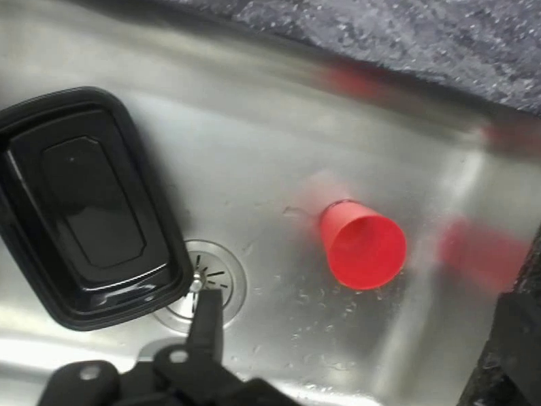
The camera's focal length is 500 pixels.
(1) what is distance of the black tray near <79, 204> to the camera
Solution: 50.3 centimetres
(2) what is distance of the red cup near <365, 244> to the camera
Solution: 47.5 centimetres
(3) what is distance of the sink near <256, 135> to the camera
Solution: 50.3 centimetres
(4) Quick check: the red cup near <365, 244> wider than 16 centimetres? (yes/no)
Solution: No
